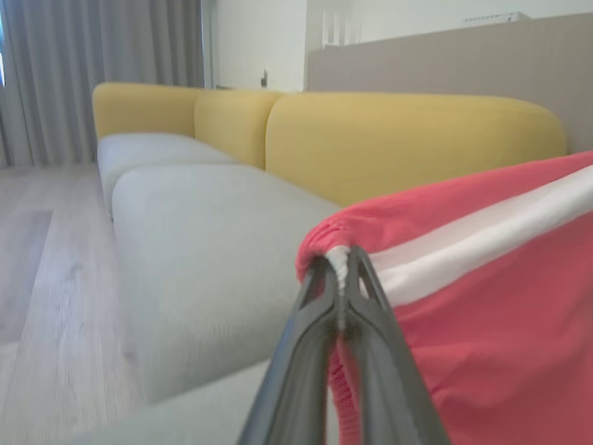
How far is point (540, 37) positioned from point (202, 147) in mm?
1615

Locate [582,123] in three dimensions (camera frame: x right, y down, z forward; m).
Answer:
(0.690, -0.242, 0.727)

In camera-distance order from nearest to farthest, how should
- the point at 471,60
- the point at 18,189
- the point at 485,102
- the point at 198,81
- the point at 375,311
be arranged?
the point at 375,311, the point at 485,102, the point at 471,60, the point at 18,189, the point at 198,81

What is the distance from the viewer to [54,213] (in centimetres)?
188.5

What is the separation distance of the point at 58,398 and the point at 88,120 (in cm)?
290.2

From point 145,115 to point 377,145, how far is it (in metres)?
2.065

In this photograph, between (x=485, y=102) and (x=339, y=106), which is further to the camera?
(x=339, y=106)

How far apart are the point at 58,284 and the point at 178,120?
1624 millimetres

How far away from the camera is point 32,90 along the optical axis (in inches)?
111.91

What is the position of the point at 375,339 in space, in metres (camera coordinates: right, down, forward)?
(0.017, 0.025, 0.070)

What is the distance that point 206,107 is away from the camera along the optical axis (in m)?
2.285

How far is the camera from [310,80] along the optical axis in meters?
1.780

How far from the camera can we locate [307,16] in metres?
1.706

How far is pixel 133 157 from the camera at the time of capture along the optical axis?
1.609 m

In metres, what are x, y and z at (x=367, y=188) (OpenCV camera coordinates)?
(0.206, -0.099, 0.966)

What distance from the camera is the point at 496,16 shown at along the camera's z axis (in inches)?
42.96

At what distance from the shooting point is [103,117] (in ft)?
7.879

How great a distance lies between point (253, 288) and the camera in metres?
0.537

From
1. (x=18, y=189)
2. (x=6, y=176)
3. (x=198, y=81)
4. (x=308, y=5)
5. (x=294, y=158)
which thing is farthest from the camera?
(x=198, y=81)

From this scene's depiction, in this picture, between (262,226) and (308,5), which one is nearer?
(262,226)

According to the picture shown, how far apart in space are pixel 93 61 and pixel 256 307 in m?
3.287

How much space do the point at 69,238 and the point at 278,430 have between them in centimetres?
183.0
